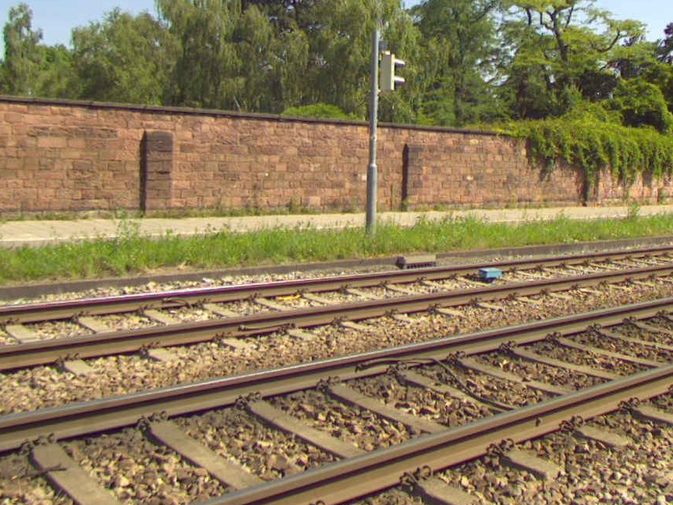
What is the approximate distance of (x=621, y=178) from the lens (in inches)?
1003

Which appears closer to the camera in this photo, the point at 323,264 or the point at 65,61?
the point at 323,264

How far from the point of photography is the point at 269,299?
343 inches

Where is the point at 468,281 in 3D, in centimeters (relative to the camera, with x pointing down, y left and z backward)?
(36, -175, -1034)

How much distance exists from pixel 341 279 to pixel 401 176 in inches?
393

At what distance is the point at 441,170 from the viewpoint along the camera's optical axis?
1996 centimetres

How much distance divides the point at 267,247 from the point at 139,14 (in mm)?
59459

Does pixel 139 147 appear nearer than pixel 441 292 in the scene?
No

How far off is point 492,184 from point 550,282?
39.3 feet

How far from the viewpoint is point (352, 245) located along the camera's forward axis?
10838mm

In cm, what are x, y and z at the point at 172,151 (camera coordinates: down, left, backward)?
(-191, 322, -1518)

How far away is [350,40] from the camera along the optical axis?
36.1 metres

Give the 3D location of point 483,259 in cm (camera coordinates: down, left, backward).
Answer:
(10, -229, -1206)

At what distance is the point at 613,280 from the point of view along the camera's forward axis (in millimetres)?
10415

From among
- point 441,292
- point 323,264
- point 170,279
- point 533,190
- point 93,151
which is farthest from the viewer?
point 533,190

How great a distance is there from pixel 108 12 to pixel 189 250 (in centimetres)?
5745

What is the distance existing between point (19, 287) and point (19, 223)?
5.79m

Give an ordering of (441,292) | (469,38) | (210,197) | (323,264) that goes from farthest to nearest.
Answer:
(469,38) > (210,197) > (323,264) > (441,292)

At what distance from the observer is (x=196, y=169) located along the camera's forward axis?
15543 millimetres

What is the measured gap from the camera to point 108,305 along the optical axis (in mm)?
7601

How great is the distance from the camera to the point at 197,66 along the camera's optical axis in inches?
1911

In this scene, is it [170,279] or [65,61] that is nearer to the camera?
[170,279]

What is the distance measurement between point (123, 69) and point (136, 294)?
57.4m
